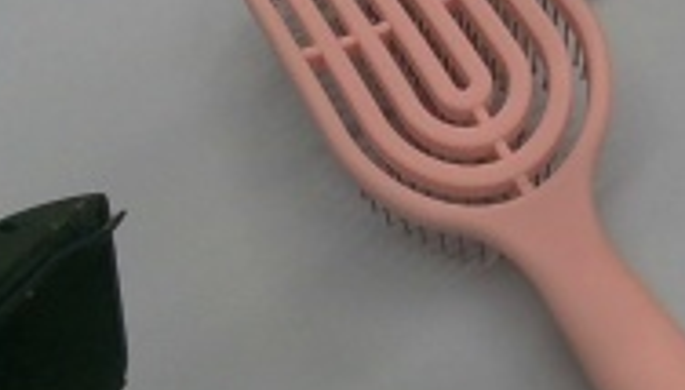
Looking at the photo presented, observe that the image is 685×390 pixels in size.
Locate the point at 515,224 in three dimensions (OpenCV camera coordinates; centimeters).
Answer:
(4.0, 0.7, 17.8)

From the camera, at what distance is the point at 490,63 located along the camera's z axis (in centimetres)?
19.5

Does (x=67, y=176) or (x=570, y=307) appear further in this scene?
(x=67, y=176)

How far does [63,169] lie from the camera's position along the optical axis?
228mm

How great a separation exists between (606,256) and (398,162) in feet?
0.169

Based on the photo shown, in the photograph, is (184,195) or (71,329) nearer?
(71,329)

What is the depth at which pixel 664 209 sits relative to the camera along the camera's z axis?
0.660 ft

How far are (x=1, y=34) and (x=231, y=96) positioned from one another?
0.256 feet

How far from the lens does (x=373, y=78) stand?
19.5 centimetres

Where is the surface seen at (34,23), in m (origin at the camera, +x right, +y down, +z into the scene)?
(-0.095, -0.053, 0.253)

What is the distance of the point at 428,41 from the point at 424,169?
3.9cm

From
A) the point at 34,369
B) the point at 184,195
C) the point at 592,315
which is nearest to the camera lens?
the point at 34,369

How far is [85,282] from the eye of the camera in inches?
2.98

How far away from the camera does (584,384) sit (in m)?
0.184

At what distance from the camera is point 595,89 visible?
0.594 ft

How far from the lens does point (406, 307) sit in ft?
0.649

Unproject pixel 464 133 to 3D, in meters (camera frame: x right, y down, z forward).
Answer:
(0.029, -0.015, 0.183)

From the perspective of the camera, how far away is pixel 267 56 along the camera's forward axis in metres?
0.238

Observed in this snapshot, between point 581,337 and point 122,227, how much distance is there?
0.402 feet

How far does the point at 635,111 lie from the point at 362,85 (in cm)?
8.3

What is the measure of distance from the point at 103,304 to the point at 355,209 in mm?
135

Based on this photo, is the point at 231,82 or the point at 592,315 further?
the point at 231,82

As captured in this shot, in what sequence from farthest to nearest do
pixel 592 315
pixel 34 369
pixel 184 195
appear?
1. pixel 184 195
2. pixel 592 315
3. pixel 34 369
